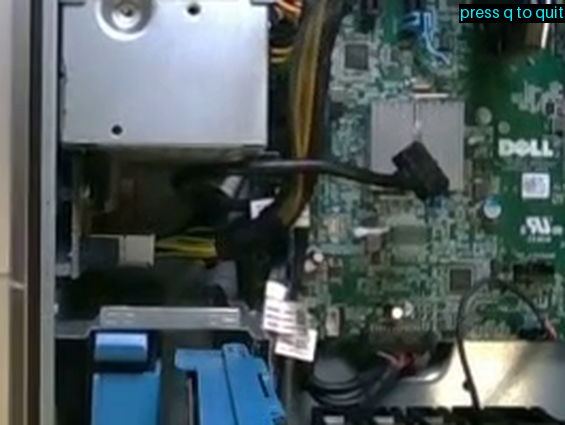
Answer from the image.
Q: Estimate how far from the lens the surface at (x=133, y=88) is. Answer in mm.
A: 251 mm
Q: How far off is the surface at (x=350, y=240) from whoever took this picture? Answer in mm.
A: 412 mm
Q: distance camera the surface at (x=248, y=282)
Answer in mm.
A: 369 mm
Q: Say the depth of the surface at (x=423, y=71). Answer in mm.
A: 415 mm
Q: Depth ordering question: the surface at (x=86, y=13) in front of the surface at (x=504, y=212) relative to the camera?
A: yep
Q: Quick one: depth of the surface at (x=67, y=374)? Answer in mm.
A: 271 mm
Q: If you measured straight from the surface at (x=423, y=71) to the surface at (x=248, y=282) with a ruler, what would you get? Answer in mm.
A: 136 mm
